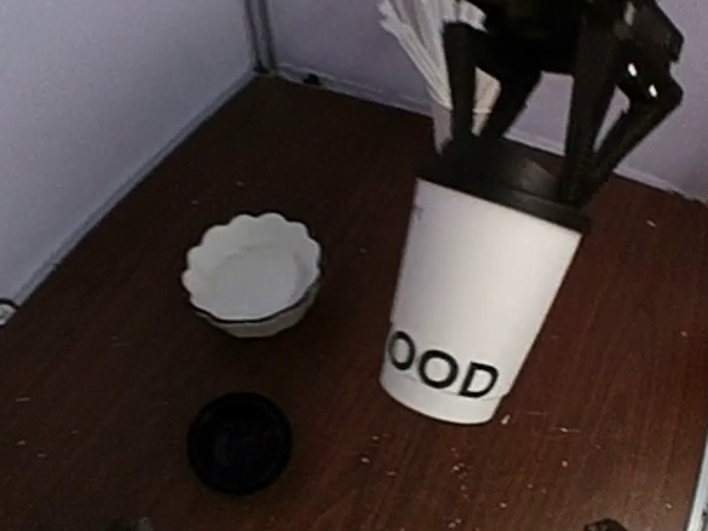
closer to camera (the surface at (x=21, y=127) vs the surface at (x=431, y=141))	The surface at (x=21, y=127).
closer to camera (the surface at (x=535, y=328) vs the surface at (x=667, y=427))	The surface at (x=535, y=328).
closer to camera (the surface at (x=80, y=325) vs the surface at (x=700, y=188))	The surface at (x=80, y=325).
camera depth of the surface at (x=75, y=261)	63.2 centimetres.
Distance (the surface at (x=431, y=141), the surface at (x=75, y=261))	45.8 centimetres.
Euclidean the surface at (x=667, y=427)–the surface at (x=535, y=328)	30.2 centimetres.
the surface at (x=21, y=127) distance from the surface at (x=700, y=188)	84.3 centimetres.
